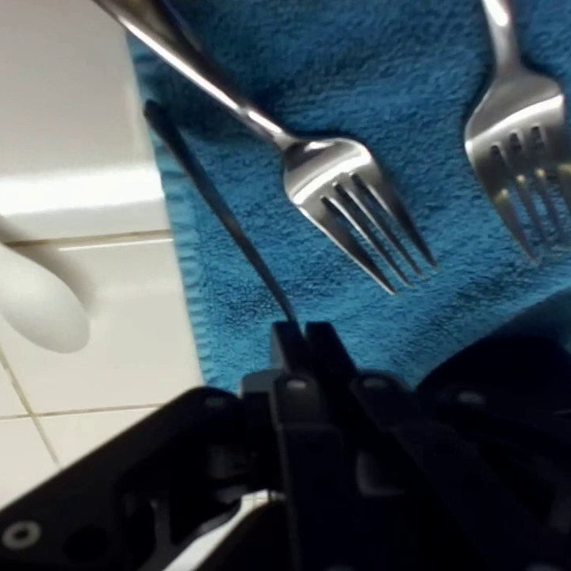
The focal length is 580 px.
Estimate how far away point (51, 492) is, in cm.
9.4
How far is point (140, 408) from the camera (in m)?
0.293
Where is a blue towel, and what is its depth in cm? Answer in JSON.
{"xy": [363, 68], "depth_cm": 16.5}
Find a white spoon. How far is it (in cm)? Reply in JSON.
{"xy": [39, 304], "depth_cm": 23.8}
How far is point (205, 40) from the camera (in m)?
0.159
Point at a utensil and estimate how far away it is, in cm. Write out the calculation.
Location: (515, 132)
Edge pixels: (464, 138), (565, 121)
Size in the image = √((565 - 464)² + (138 - 121)²) = 102 px
Actual size ≈ 2.9 cm
Distance from the camera = focal length × actual size / size in the image = 580 × 2.9 / 102 = 16.5 cm
